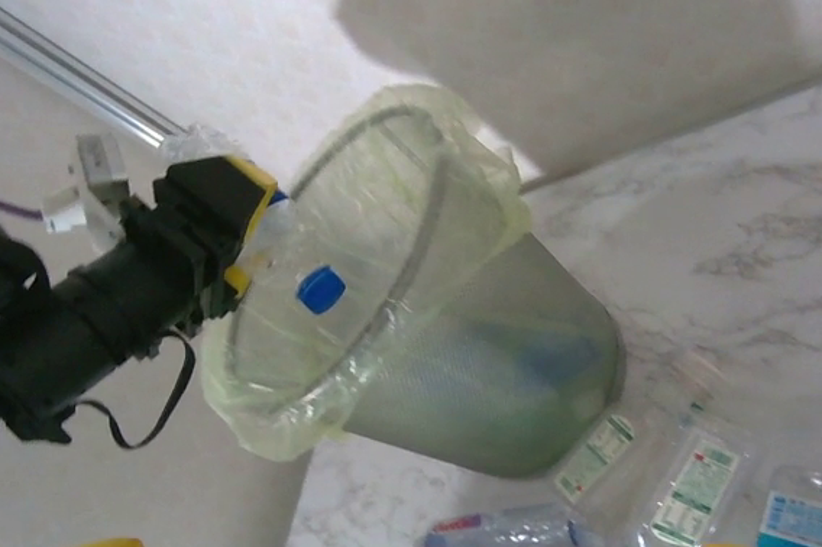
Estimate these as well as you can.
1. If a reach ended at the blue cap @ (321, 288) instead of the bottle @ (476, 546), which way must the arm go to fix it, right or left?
right
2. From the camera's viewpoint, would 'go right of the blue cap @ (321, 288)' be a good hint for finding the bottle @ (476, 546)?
yes
